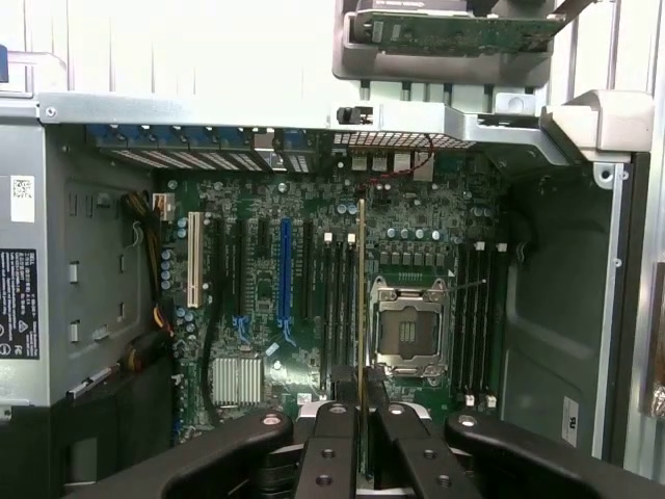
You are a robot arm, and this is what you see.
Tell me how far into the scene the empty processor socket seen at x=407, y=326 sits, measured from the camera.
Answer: Roughly 0.383 meters
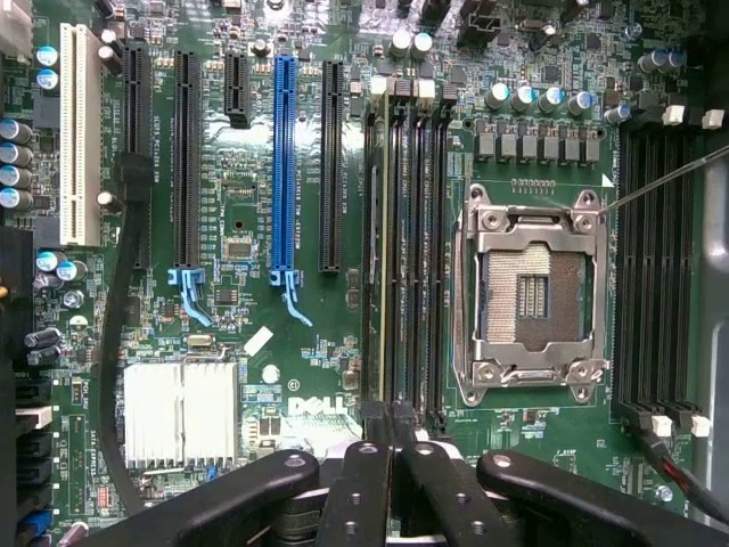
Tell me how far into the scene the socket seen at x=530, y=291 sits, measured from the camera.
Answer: Roughly 0.214 meters
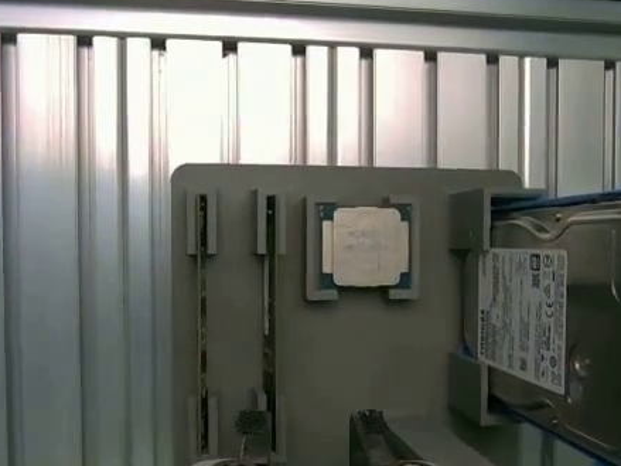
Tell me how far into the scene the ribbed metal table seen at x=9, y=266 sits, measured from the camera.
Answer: Roughly 0.291 meters
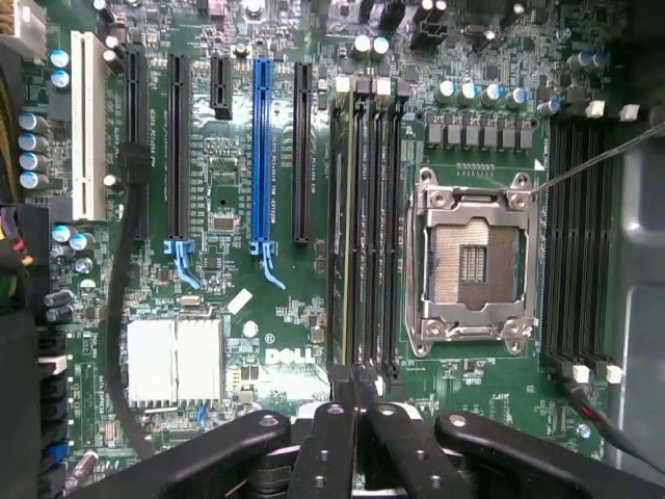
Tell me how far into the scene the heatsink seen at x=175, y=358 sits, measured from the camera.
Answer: Roughly 0.206 meters
